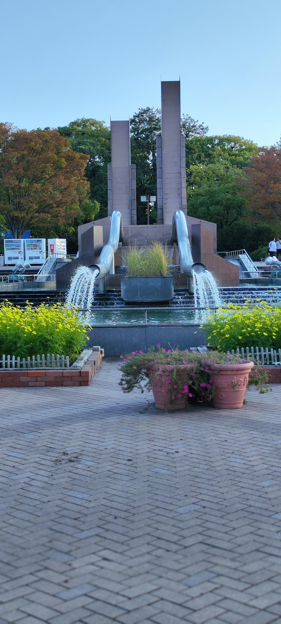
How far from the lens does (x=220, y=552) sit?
3.04m

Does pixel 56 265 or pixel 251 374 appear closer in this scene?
pixel 251 374

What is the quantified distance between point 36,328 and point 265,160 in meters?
29.0

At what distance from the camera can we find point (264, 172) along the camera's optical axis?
114 feet

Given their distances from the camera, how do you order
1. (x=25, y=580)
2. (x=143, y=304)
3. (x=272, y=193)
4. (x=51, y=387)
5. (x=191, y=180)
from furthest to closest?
(x=191, y=180) → (x=272, y=193) → (x=143, y=304) → (x=51, y=387) → (x=25, y=580)

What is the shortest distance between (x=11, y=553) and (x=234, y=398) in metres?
3.65

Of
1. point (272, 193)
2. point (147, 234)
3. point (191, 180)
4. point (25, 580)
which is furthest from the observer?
point (191, 180)

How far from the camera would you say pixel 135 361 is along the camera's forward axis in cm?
621

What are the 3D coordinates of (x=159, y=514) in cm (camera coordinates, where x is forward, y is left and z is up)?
(354, -12, -125)

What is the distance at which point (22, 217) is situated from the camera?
3584 centimetres

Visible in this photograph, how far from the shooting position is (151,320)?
35.6ft

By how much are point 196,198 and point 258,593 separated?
4249 centimetres

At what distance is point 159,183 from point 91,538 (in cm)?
2903

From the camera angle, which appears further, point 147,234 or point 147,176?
point 147,176

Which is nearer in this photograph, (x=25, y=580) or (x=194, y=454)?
(x=25, y=580)

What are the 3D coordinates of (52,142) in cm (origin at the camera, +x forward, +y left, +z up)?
(3481, 531, 1030)

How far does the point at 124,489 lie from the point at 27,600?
54.5 inches

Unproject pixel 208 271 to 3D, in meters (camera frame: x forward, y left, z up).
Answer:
(18.41, -2.17, 1.31)

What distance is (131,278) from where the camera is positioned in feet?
50.0

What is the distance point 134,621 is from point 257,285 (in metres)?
20.2

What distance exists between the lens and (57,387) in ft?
24.8

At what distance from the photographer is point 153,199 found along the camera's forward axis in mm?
32594

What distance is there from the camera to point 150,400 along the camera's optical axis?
682 cm
